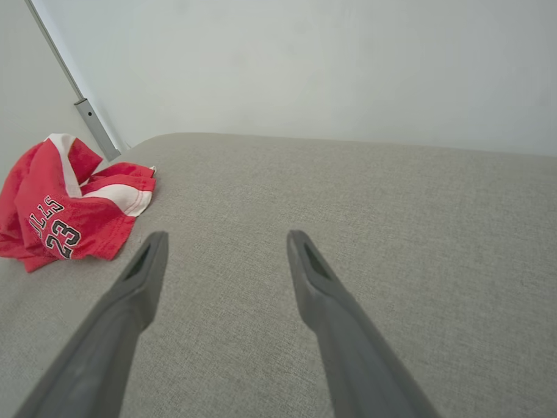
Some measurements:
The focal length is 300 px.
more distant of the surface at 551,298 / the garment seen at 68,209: the garment seen at 68,209
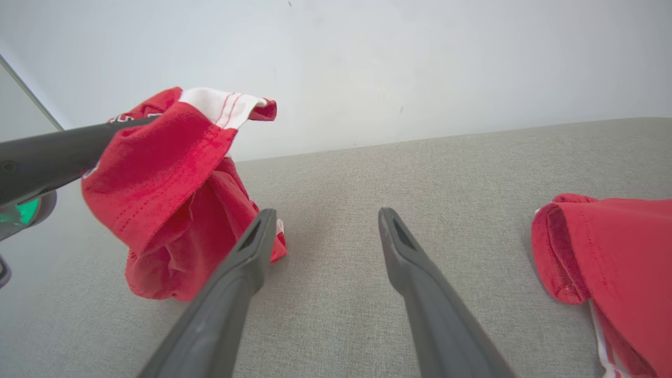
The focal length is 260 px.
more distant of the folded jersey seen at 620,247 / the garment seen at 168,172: the folded jersey
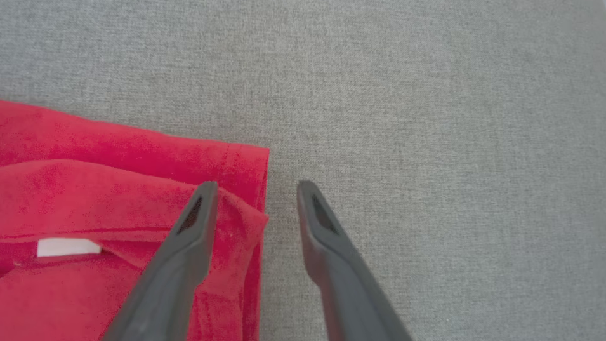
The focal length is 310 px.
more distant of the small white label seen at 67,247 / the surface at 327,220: the small white label seen at 67,247
